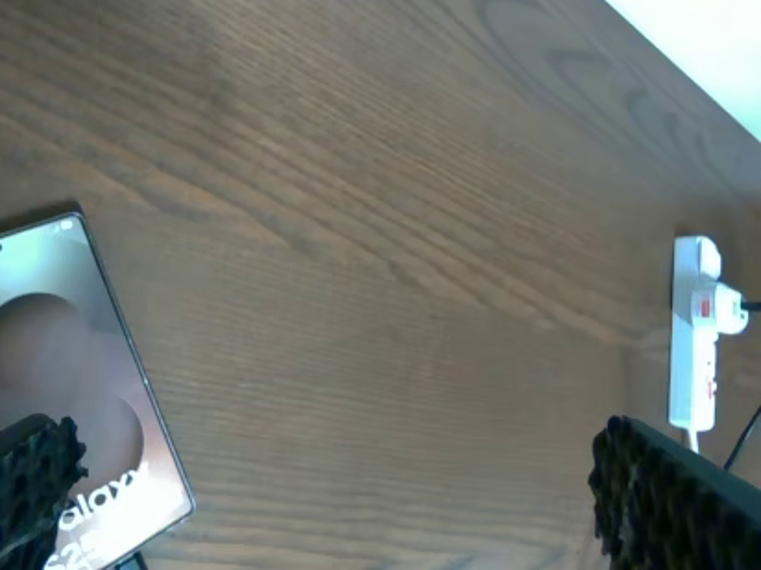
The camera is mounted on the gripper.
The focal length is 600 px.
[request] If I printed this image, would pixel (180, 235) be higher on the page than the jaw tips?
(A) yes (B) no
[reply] A
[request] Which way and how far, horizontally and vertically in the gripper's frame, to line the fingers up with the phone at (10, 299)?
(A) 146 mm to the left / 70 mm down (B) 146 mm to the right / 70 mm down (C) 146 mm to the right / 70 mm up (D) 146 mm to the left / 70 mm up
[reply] A
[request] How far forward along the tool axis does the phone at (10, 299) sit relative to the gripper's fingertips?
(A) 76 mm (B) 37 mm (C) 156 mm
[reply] C
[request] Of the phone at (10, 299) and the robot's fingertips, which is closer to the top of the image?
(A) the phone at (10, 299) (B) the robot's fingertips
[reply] A
